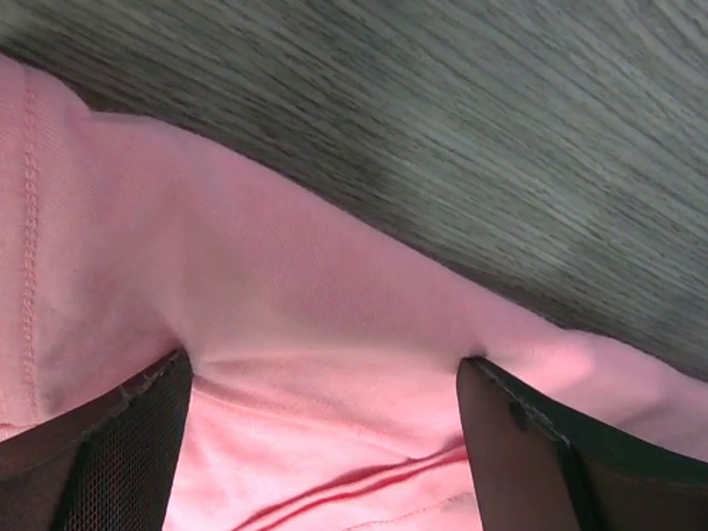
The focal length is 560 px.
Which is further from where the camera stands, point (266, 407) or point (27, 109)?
point (266, 407)

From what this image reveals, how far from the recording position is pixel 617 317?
0.18 m

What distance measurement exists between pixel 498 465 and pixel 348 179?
73 millimetres

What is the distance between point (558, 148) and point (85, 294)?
11.9 centimetres

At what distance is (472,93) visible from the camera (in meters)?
0.13

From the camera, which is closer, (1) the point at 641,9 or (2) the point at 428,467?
(1) the point at 641,9

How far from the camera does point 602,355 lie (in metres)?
0.17

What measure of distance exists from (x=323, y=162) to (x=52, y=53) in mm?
60

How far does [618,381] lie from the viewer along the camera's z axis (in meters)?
0.17

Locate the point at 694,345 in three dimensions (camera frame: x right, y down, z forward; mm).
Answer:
(117, 28, 193)

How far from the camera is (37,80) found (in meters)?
0.11

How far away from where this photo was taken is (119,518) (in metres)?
0.10

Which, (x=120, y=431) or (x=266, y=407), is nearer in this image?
(x=120, y=431)

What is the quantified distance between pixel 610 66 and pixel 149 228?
0.11 meters

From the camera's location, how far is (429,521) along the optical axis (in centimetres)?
18.9

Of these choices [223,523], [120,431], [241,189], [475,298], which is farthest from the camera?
[223,523]

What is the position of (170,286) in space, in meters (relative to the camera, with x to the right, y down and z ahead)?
(-0.042, 0.005, 0.129)

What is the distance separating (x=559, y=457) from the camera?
8.4 cm

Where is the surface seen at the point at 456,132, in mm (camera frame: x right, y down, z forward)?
(25, -32, 137)

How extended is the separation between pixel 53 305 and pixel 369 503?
0.11m

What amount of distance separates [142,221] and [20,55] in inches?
1.53

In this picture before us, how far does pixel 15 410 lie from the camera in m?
0.13

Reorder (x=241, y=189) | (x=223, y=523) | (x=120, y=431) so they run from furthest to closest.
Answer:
(x=223, y=523) → (x=241, y=189) → (x=120, y=431)
